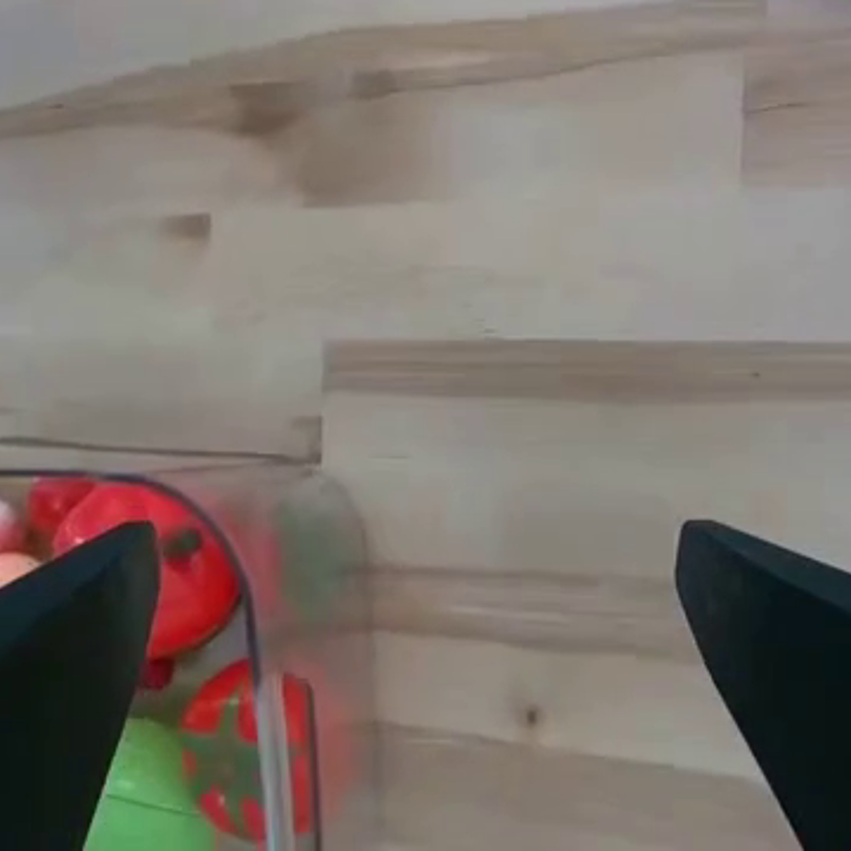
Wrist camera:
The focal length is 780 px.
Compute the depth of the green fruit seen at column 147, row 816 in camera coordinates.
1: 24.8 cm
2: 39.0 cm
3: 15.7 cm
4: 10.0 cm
1
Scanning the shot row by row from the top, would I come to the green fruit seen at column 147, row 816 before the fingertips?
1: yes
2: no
2
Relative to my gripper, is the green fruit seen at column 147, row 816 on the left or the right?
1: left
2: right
1
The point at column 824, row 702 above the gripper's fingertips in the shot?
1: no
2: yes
1
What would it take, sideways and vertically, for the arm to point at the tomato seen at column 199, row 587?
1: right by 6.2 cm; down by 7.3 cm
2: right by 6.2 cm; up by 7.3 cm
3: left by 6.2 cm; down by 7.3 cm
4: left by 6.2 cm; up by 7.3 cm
3
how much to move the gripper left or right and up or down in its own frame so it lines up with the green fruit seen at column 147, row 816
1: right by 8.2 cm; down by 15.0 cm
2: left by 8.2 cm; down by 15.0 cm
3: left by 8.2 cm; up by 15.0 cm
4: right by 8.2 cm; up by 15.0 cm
2
